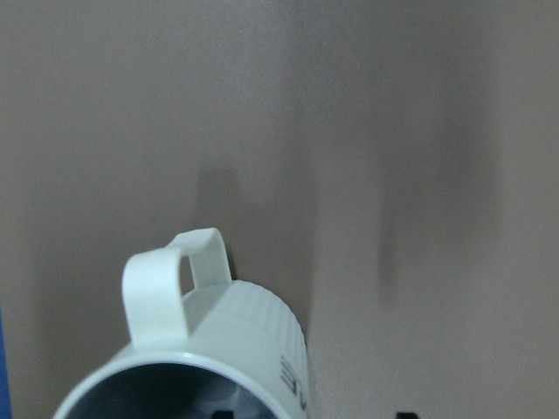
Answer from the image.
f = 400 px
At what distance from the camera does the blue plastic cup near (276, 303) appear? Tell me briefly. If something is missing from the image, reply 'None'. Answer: None
Need the farther of the point at (475, 176) and the cup near (217, 350) from the camera. Use a full sentence. If something is missing from the image, reply 'None'. Answer: Of the point at (475, 176) and the cup near (217, 350), the one with the larger depth is the point at (475, 176).
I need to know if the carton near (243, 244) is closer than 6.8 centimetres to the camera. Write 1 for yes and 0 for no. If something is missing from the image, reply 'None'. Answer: None
Find the depth of the point at (37, 342). Tell me briefly. Answer: The scene depth at the point at (37, 342) is 22 centimetres.
